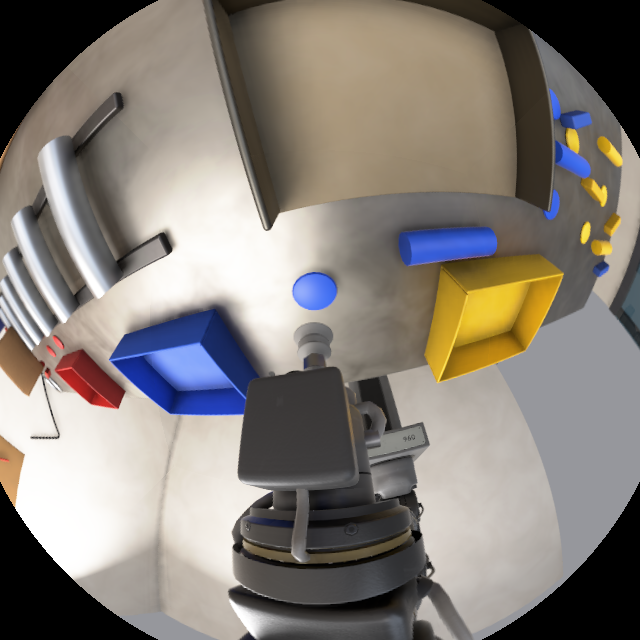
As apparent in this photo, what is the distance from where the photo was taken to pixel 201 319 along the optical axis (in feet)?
0.579

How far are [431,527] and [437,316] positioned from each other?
1503 mm

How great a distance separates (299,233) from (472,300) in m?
0.192

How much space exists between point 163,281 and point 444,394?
1.814 m

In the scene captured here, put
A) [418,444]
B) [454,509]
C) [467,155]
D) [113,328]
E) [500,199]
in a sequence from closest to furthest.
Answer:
[467,155] < [500,199] < [113,328] < [418,444] < [454,509]

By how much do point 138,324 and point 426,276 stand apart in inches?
12.34

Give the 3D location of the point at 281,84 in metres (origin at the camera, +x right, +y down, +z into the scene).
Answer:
(-0.024, -0.144, 0.073)

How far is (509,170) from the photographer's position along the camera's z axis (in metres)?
0.101

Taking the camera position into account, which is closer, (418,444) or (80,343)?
(80,343)

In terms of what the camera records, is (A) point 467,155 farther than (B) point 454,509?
No

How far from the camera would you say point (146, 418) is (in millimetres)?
1293

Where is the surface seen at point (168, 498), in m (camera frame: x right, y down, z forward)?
(-1.295, 1.525, 1.061)

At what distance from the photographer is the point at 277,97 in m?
0.080

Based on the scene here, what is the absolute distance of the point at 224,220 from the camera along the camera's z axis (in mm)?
135

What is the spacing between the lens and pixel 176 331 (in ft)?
0.563

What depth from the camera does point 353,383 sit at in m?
1.016

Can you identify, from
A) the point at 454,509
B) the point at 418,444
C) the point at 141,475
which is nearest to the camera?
the point at 418,444

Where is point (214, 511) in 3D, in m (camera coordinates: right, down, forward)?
(-0.786, 1.427, 1.020)

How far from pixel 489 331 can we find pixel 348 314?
208mm

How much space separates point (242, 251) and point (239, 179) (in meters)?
0.056

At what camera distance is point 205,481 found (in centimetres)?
121.4

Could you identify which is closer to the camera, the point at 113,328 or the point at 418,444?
the point at 113,328

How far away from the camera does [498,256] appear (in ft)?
0.531
